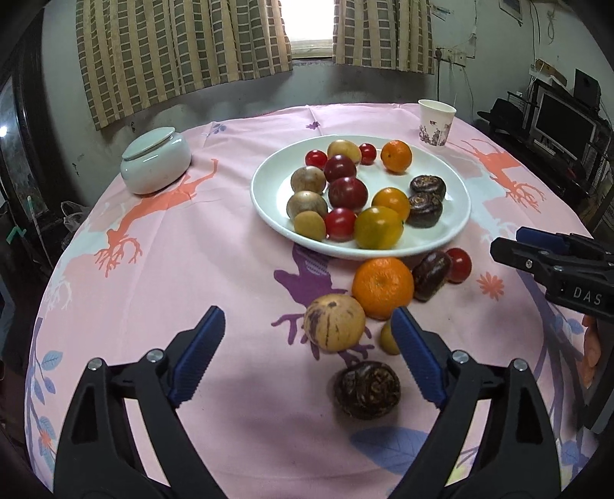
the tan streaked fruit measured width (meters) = 0.04
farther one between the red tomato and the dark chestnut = red tomato
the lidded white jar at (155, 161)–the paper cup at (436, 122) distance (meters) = 0.47
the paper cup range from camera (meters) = 0.32
